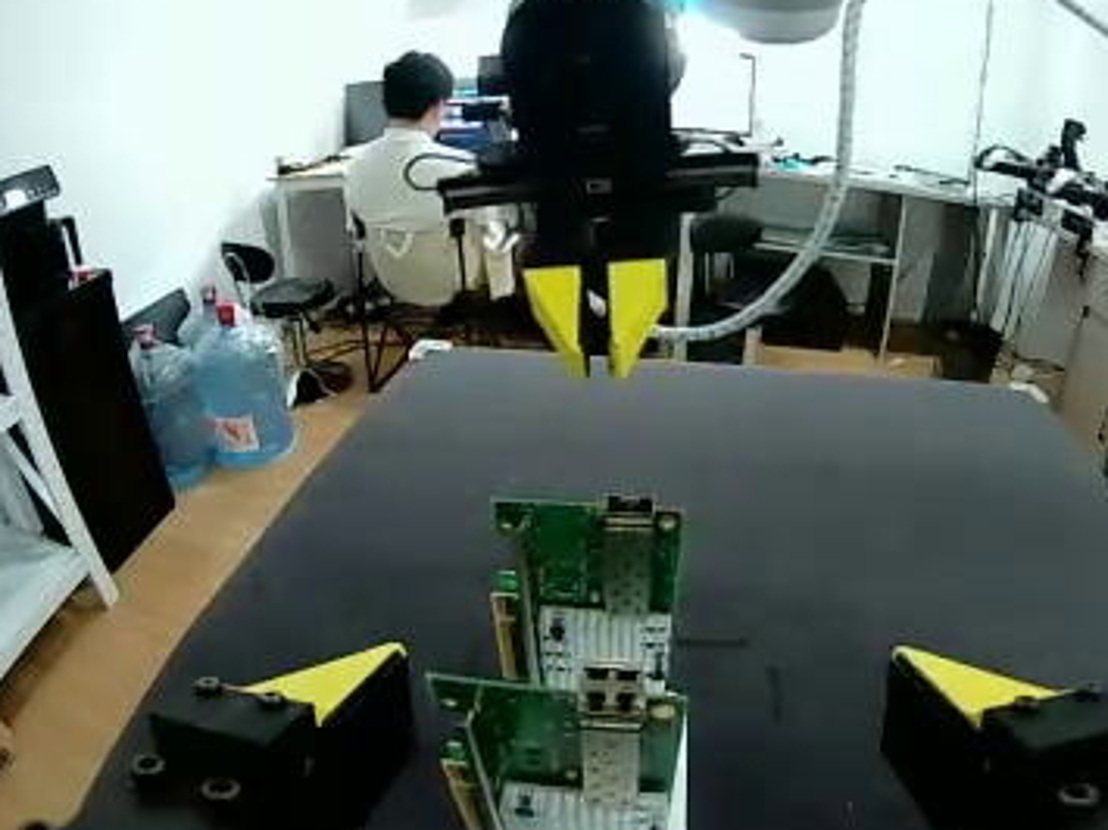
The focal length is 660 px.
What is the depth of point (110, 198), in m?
1.53
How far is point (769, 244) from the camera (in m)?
2.55
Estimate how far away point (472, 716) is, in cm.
14.8
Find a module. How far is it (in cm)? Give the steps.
Pixel: (585, 603)
Opposite edges: (494, 594), (675, 594)
Apparent span = 675 - 494 = 181 px
Real span ~ 6.5 cm
Distance = focal length * real span / apparent span = 660 * 6.5 / 181 = 23.7 cm
